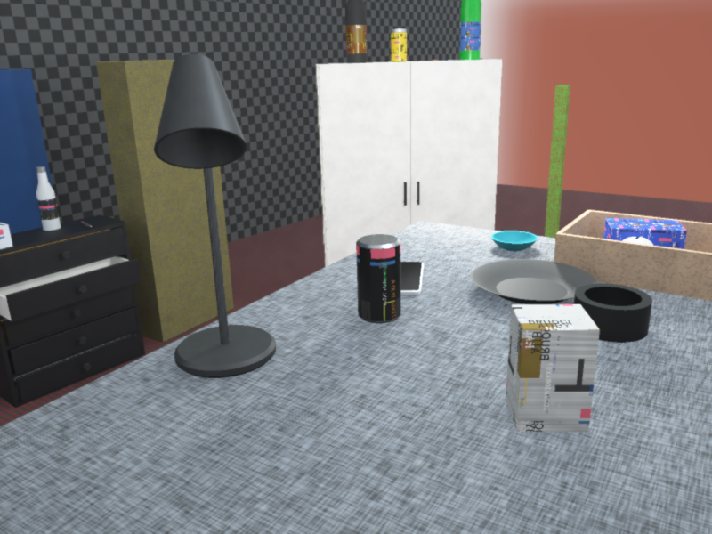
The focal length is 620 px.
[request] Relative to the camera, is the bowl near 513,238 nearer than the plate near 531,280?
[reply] No.
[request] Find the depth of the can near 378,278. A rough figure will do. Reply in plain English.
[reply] It's 0.91 m away.
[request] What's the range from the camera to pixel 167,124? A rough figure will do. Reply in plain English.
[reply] The camera is 0.56 m from pixel 167,124.
